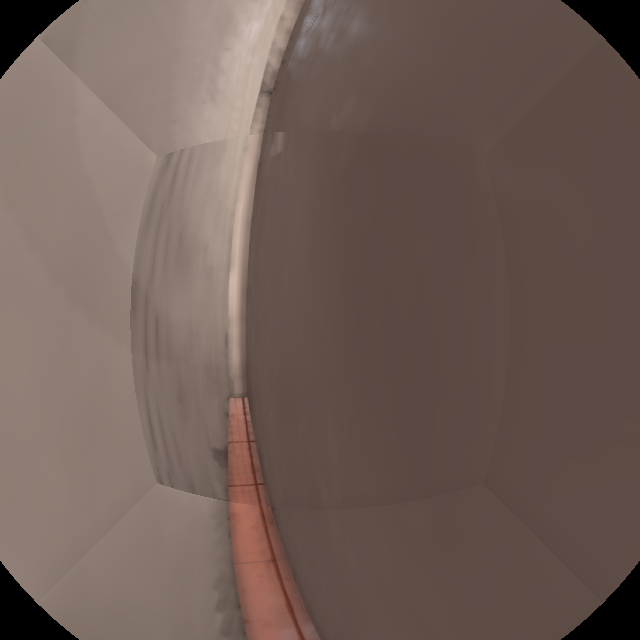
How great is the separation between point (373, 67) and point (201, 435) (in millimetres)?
494

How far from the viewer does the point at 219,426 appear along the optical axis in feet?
2.194

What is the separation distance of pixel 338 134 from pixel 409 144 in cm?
9.5

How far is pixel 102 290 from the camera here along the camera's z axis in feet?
0.275

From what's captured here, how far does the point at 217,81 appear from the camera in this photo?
192mm

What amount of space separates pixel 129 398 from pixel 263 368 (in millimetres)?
423

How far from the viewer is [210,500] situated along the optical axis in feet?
1.003

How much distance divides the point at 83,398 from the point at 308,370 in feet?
0.531

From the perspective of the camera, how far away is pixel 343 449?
129mm

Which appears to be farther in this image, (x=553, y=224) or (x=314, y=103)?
(x=314, y=103)

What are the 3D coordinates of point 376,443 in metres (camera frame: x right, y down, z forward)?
(0.026, 0.056, 0.097)

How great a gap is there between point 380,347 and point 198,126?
0.305 m

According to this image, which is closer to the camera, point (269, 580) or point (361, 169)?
point (361, 169)

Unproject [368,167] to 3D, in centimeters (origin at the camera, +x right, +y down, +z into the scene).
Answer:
(2.5, -7.8, 10.5)

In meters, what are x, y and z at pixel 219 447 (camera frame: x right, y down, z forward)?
(-0.292, 0.370, 0.592)

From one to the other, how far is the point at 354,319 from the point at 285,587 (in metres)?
0.611

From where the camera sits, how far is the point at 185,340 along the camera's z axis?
0.286m

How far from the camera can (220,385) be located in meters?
0.844

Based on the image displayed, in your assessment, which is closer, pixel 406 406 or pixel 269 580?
pixel 406 406

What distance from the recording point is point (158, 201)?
14.4 cm

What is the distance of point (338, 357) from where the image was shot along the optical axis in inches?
5.52

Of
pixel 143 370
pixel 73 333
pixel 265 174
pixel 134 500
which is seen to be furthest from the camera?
pixel 265 174

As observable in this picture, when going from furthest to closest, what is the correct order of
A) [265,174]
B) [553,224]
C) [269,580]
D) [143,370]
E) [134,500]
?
[265,174], [269,580], [143,370], [134,500], [553,224]
